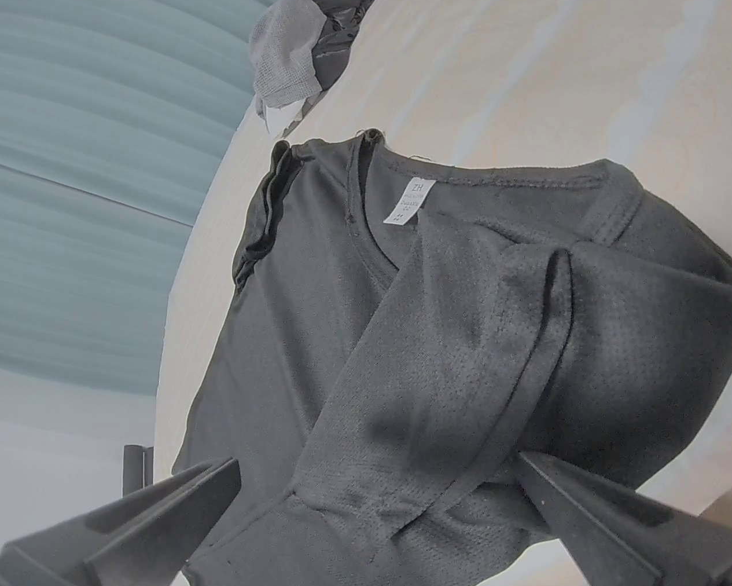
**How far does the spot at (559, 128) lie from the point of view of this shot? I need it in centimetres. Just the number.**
10.8

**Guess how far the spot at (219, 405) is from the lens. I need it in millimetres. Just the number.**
332

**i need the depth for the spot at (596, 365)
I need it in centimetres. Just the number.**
7.2

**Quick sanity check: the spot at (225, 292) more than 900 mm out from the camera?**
no

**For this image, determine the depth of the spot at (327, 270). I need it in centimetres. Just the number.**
21.5

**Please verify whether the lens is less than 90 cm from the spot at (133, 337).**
no

